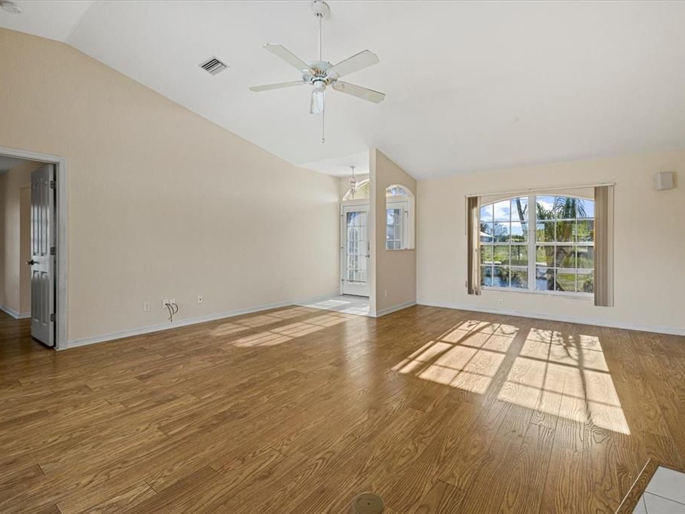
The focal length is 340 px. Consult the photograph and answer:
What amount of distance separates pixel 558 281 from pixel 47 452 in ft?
21.1

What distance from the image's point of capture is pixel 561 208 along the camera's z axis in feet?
18.2

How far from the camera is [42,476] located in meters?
1.91

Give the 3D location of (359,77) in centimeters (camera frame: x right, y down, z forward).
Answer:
(21, -208, 395)

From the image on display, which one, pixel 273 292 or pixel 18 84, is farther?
pixel 273 292

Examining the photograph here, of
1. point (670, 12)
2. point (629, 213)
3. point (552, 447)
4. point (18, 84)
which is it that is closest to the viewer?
point (552, 447)

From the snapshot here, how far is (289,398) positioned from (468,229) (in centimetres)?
484

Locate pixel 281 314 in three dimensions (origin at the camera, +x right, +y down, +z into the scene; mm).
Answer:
(-1080, 1029, 6142)

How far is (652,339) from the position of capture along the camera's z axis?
4.36 meters

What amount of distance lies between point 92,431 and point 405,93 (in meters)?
4.43

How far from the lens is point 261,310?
6405 mm

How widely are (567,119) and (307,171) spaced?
4.80 meters

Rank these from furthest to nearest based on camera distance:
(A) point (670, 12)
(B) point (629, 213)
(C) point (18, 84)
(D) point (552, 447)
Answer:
1. (B) point (629, 213)
2. (C) point (18, 84)
3. (A) point (670, 12)
4. (D) point (552, 447)

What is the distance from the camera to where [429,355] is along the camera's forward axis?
12.7ft

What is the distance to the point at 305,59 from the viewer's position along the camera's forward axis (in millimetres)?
3818

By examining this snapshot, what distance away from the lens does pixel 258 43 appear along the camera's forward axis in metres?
3.64

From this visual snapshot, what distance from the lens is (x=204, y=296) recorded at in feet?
18.3

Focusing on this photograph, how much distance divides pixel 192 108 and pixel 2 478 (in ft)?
15.8

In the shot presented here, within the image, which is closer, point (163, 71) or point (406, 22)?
point (406, 22)

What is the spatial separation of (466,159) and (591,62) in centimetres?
256

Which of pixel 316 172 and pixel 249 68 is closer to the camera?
pixel 249 68

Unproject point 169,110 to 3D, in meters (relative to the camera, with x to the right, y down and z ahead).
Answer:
(-2.50, -2.13, 5.06)

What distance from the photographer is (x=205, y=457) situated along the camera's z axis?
2044 mm
